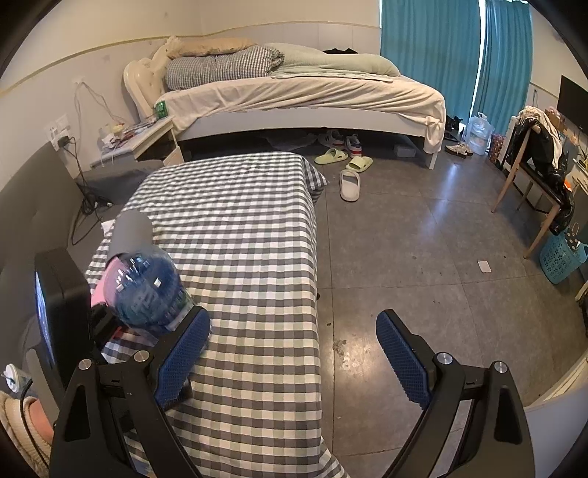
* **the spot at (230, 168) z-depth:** 45 centimeters
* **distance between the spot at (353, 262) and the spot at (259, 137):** 137 centimeters
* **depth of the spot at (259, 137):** 172 centimeters
